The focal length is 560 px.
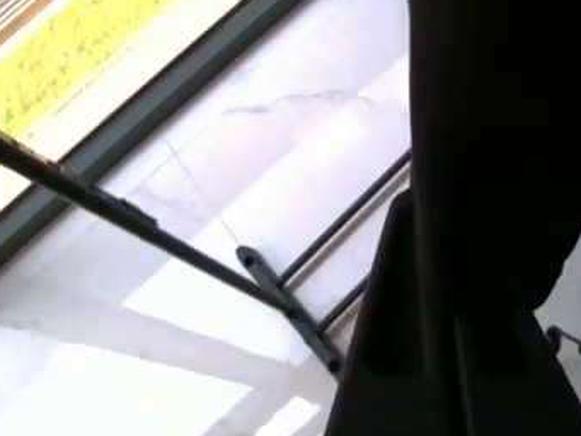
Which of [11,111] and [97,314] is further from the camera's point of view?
[11,111]

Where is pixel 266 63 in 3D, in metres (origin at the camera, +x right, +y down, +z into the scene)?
(-0.045, -0.330, 1.212)

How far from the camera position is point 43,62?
156.85 inches

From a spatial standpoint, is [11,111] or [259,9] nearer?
[259,9]

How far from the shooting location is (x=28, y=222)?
1.257m

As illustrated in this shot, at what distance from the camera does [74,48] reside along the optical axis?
4.021 metres

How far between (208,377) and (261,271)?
0.197m

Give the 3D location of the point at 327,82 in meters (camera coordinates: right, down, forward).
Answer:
(0.080, -0.275, 1.131)

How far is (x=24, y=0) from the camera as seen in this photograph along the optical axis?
12.814 feet

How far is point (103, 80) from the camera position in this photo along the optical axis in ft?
13.354

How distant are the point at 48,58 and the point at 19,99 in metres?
0.328

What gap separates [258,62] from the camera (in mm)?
1224

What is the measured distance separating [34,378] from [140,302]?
0.233m

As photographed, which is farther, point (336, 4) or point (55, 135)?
point (55, 135)

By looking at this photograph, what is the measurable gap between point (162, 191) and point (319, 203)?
346 millimetres

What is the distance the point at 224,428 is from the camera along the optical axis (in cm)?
92.8

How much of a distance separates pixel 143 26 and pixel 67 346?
3.460 metres

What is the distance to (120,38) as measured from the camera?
161.06 inches

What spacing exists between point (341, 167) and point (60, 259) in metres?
0.608

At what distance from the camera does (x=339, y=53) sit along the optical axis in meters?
1.147

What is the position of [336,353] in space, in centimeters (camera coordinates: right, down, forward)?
(8.0, 22.6, 93.2)
